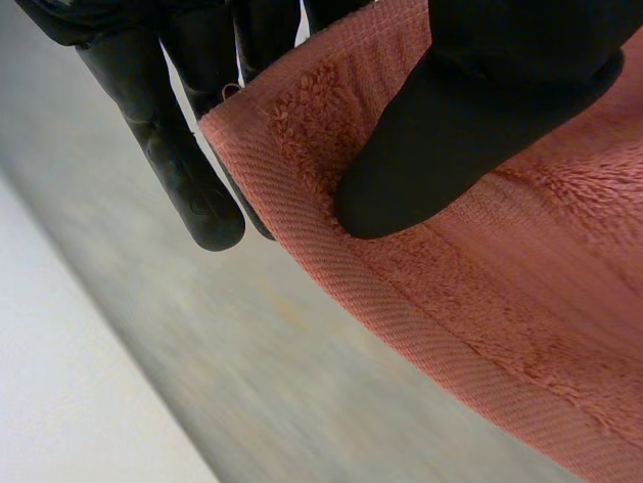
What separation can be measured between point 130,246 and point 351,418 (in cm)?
45.8

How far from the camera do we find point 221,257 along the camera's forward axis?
0.632m

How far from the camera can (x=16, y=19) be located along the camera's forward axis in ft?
3.076

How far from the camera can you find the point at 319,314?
0.565 metres

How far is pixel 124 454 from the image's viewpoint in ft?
1.672

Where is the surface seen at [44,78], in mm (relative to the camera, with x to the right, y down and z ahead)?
(-592, -349, 856)

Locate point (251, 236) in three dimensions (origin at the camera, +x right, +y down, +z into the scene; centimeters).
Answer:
(-10.8, -0.7, 62.5)

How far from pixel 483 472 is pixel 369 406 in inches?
5.82

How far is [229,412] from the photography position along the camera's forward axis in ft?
1.827

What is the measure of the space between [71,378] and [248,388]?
254mm

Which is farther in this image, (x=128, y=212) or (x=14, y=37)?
(x=14, y=37)

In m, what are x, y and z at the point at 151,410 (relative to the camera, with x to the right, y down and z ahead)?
(-0.238, 0.238, 0.559)

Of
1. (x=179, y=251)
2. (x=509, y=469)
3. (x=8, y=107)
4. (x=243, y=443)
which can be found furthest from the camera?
(x=8, y=107)

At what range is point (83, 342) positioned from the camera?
598 mm

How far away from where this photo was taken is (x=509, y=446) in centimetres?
46.0

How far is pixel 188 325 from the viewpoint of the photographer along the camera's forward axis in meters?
0.612

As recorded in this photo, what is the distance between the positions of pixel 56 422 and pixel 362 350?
16.14 inches

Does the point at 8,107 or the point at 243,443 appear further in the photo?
the point at 8,107

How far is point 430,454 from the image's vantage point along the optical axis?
47.8 cm

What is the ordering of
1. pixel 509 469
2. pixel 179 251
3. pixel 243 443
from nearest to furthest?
1. pixel 509 469
2. pixel 243 443
3. pixel 179 251

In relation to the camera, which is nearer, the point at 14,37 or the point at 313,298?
the point at 313,298

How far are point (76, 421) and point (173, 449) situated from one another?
134 millimetres

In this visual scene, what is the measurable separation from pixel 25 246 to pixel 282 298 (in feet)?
1.608
